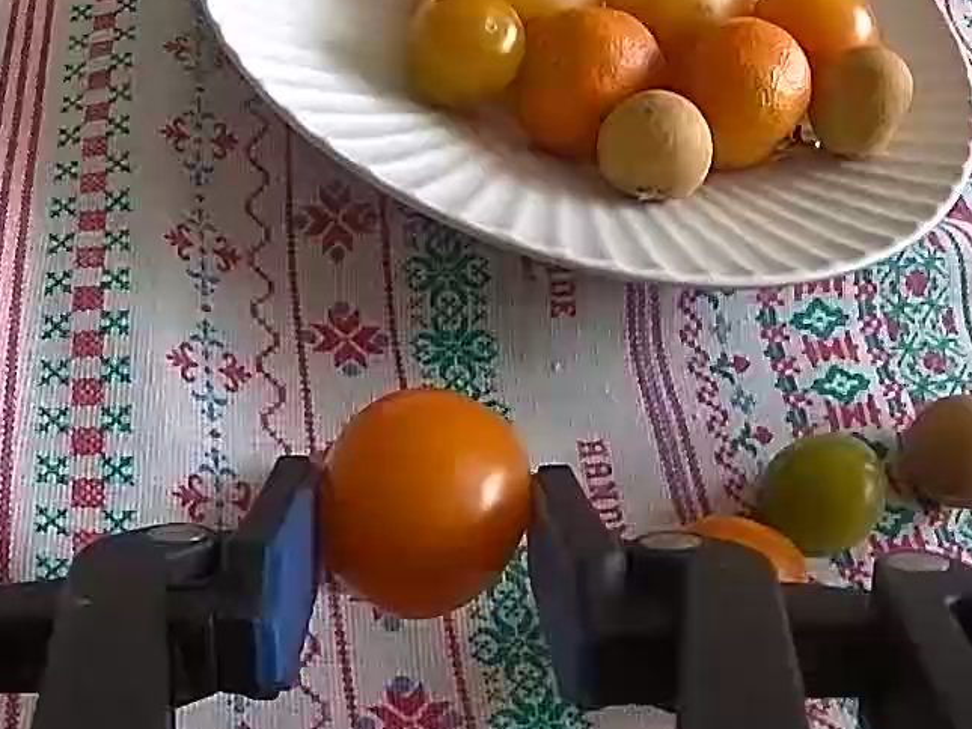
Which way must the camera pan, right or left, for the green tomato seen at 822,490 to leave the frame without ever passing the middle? left
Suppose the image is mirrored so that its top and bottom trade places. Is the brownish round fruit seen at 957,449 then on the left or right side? right
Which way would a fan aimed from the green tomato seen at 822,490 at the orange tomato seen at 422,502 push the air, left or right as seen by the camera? left
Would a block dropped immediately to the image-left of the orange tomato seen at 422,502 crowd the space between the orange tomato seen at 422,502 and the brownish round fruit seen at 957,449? no
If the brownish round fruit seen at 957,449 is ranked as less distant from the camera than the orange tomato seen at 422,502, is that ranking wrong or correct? wrong
